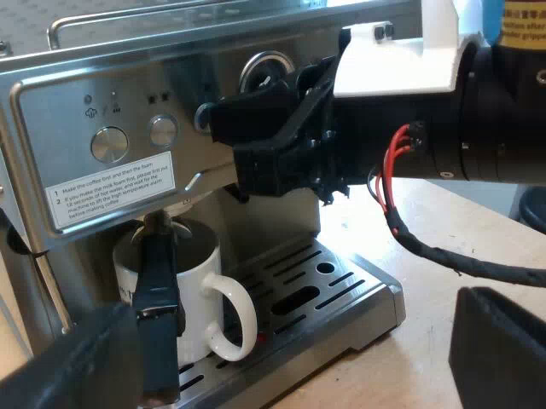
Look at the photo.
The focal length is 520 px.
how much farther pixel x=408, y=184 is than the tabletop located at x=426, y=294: 0.217 metres.
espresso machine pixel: x=102, y=95
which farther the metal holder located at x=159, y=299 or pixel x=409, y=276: Pixel x=409, y=276.
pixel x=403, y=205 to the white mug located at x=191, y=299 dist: 0.442 metres.
